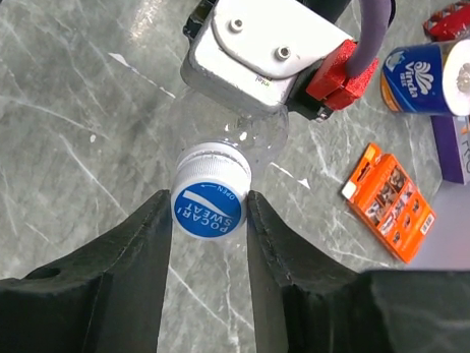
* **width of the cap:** 0.026 m
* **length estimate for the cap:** 0.037 m
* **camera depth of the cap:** 0.139 m
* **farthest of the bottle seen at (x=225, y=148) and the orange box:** the orange box
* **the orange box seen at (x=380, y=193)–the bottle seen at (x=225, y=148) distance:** 0.512 m
